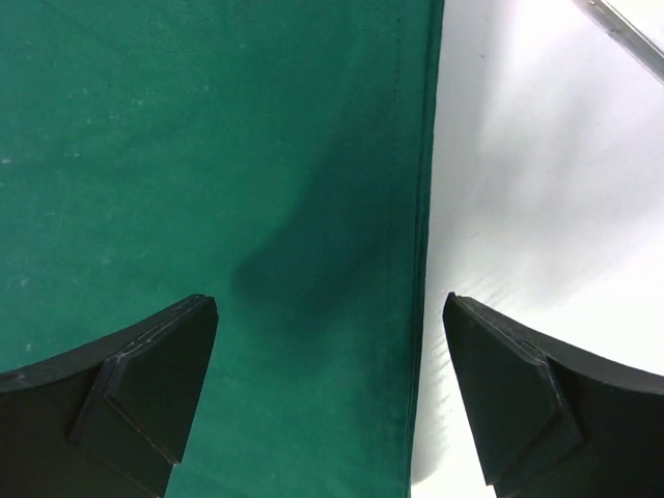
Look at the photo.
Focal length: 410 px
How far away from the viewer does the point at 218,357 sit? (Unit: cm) 20.3
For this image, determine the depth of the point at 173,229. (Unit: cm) 18.9
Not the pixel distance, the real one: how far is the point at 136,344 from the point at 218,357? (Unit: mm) 113
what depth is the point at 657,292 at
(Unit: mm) 162
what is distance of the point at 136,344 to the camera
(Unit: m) 0.095
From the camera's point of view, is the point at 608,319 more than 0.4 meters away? No.
